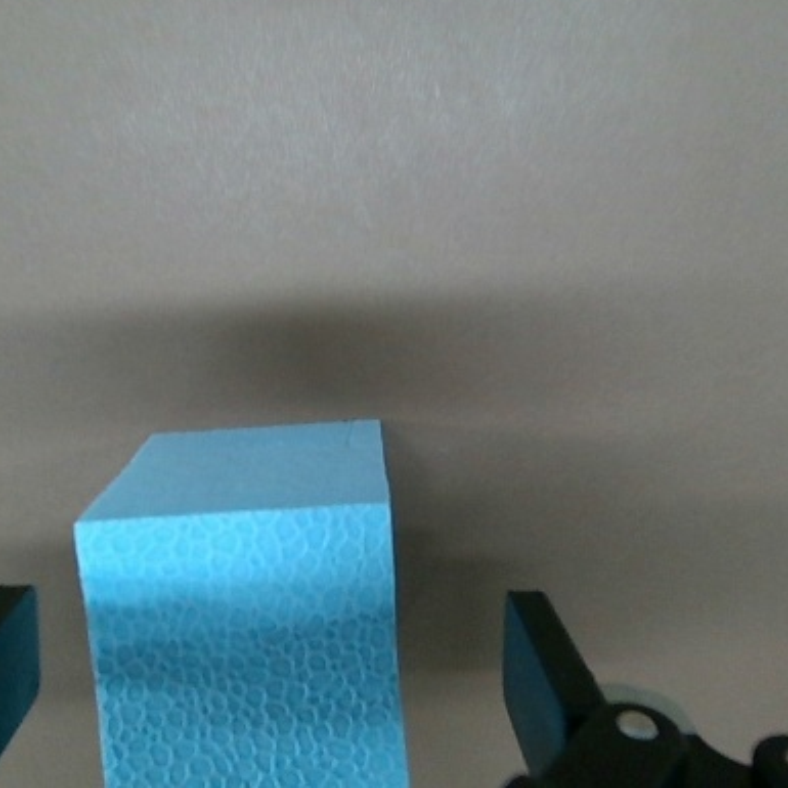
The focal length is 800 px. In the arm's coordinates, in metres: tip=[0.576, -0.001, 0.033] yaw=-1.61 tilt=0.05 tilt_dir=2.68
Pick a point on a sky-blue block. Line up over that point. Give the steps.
Sky-blue block: pixel (238, 553)
Spot straight below the gripper: (273, 605)
Gap right in the picture: about -0.003 m
Gap up in the picture: about 0.023 m
Picture right, in the arm's axes = (cos(yaw), sin(yaw)) = (cos(-1.61), sin(-1.61)) = (-0.039, -0.999)
Picture up, in the arm's axes = (-sin(yaw), cos(yaw)) = (0.999, -0.039)
Move = gap right * picture right + gap up * picture up = -0.003 * (-0.039, -0.999) + 0.023 * (0.999, -0.039) = (0.023, 0.002) m
Goal = tip + move = (0.576, -0.001) + (0.023, 0.002) = (0.599, 0.001) m
Distance to move = sqrt(0.023^2 + 0.002^2) = 0.023 m
Lined up to begin with (within 0.02 m)? 0.023 >= 0.02, so no
